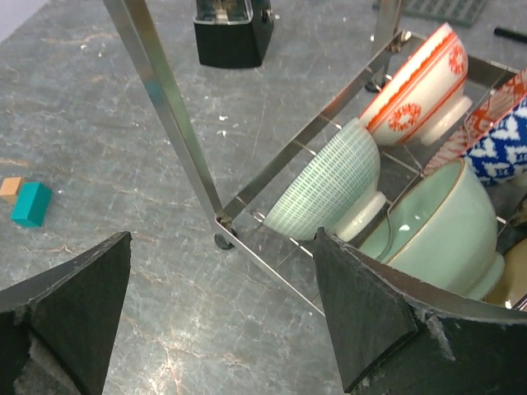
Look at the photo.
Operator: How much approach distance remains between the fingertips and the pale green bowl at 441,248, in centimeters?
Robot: around 2 centimeters
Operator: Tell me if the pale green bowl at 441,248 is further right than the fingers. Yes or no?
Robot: yes
